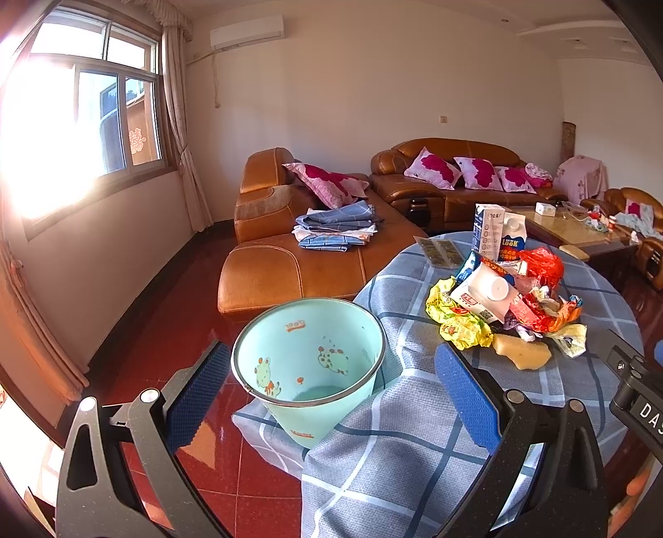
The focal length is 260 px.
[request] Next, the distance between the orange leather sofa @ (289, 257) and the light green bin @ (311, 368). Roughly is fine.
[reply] 656 mm
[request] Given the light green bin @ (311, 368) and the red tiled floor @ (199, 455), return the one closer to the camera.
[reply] the light green bin
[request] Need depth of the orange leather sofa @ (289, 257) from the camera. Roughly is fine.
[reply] 1091 mm
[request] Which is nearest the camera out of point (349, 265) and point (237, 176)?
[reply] point (349, 265)
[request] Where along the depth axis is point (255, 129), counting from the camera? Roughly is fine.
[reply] 2337 mm
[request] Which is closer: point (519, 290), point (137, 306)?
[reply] point (519, 290)
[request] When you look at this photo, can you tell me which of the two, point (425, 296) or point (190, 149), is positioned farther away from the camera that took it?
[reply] point (190, 149)
